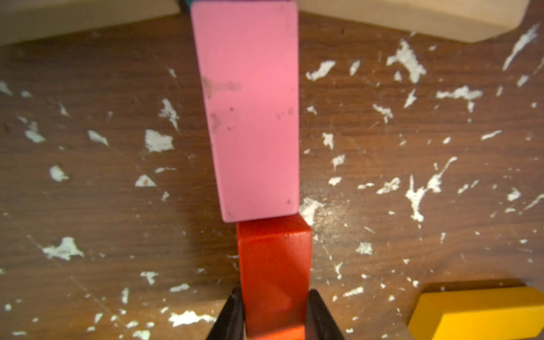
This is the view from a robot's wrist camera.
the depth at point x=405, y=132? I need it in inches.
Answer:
Its depth is about 3.3 inches.
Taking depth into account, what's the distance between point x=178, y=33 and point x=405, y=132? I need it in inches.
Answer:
It's about 3.7 inches.
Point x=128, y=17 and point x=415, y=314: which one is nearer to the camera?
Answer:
That would be point x=128, y=17.
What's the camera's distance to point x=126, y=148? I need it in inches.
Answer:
It's about 2.7 inches away.
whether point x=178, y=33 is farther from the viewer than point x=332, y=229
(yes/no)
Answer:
No
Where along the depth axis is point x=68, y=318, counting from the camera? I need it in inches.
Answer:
Close to 3.5 inches.
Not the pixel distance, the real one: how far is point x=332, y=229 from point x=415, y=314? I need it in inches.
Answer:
Looks like 3.6 inches.
